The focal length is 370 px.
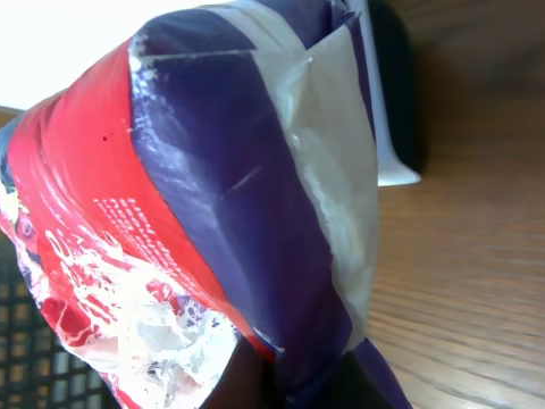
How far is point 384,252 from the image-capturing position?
0.264 metres

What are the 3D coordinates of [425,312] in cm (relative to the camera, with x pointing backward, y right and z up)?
(-24.1, 10.1, -7.2)

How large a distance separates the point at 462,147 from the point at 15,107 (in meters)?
0.933

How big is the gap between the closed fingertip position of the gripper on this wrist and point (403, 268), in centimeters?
18.2

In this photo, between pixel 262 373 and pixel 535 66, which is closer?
pixel 262 373

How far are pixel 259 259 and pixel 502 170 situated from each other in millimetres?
201

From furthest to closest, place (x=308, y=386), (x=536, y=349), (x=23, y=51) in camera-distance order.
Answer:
(x=23, y=51) → (x=536, y=349) → (x=308, y=386)

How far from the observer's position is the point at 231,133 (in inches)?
2.60

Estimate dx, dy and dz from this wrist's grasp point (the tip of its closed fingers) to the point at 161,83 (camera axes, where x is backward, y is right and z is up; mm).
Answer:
(30, -22, 56)

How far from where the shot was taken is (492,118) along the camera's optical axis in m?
0.217

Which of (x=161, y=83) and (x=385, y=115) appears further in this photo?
(x=385, y=115)

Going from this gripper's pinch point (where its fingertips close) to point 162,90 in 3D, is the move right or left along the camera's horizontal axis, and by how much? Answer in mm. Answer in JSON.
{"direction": "left", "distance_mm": 22}

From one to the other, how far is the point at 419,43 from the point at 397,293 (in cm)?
17.5

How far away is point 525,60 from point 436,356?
187 mm

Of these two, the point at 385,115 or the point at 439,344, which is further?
the point at 439,344

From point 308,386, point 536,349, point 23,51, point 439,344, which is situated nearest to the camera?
point 308,386

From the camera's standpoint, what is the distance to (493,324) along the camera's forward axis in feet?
0.694

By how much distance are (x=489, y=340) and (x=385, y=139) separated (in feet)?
0.438

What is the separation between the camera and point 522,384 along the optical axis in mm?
199

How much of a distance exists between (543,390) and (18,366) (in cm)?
76.0

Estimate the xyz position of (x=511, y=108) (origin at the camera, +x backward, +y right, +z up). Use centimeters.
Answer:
(-20.9, 14.0, 5.6)

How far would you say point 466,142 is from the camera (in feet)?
0.744

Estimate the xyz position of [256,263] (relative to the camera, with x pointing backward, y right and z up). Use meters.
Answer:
(-0.068, -0.003, -0.011)

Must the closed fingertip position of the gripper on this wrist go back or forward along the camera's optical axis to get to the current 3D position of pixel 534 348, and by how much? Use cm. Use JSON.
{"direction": "forward", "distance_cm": 10.1}

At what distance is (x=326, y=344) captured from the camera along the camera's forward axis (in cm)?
7.3

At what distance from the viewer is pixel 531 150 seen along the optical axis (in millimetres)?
201

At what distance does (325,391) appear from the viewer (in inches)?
2.26
